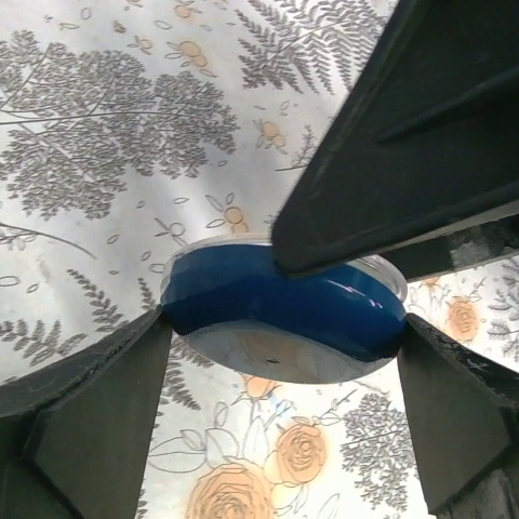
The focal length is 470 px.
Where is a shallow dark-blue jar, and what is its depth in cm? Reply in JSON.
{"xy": [282, 309], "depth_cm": 11.2}
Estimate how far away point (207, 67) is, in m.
0.252
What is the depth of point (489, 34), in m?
0.097
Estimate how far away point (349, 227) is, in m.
0.100
